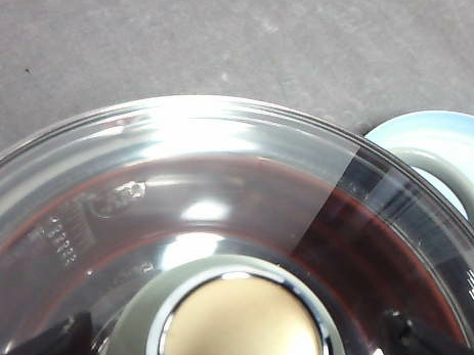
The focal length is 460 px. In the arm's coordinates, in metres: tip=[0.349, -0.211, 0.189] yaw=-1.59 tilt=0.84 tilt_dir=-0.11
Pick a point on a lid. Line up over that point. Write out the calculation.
Lid: pixel (128, 194)
Spot straight below the gripper: (237, 324)
Gap right in the image ≈ -0.042 m
Gap up in the image ≈ 0.070 m
Image right, in the arm's axes = (cos(yaw), sin(yaw)) = (cos(-1.59), sin(-1.59)) = (-0.019, -1.000)
Image up, in the arm's axes = (-sin(yaw), cos(yaw)) = (1.000, -0.019)
Move = gap right × image right + gap up × image up = -0.042 × (-0.019, -1.000) + 0.070 × (1.000, -0.019) = (0.071, 0.041) m
New position = tip + move = (0.349, -0.211) + (0.071, 0.041) = (0.420, -0.170) m
Length of the move = √(0.071² + 0.041²) = 0.082 m
Lined up before moving (within 0.02 m)? 0.082 ≥ 0.02, so no
